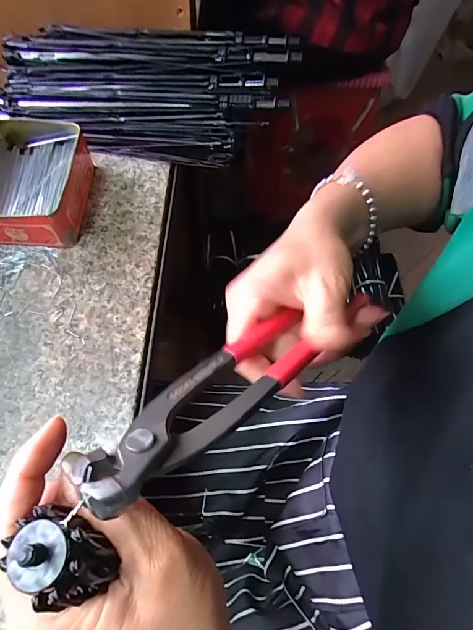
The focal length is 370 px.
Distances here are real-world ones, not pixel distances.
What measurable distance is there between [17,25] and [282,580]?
0.744 metres

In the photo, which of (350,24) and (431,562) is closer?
(431,562)

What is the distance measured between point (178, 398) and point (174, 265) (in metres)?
0.849

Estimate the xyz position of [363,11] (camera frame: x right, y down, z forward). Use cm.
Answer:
(26.0, -62.1, 81.0)

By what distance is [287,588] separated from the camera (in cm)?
37.2

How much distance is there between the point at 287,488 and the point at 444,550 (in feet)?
0.829

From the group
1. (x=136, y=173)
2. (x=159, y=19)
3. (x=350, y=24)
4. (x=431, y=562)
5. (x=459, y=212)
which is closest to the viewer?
(x=431, y=562)

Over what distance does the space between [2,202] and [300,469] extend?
0.424 m

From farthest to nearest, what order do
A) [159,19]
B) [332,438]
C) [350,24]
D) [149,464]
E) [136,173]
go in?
[350,24] → [159,19] → [136,173] → [332,438] → [149,464]

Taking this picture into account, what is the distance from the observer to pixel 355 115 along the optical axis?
1099 millimetres

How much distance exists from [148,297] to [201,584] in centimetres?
25.6

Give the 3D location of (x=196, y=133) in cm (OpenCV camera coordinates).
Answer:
(-4.3, -19.5, 41.1)

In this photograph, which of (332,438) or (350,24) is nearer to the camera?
(332,438)

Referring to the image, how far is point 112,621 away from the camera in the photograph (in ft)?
0.389

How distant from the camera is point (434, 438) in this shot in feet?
0.754

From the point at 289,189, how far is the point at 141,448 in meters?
1.380

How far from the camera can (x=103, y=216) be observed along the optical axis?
389mm

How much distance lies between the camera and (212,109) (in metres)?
0.407

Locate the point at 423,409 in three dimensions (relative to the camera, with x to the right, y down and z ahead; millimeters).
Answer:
(125, 64, 251)

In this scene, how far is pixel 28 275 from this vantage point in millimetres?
354

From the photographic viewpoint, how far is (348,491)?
0.307 meters

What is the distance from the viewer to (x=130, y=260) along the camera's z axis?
0.367m

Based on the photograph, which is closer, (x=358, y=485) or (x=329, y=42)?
(x=358, y=485)
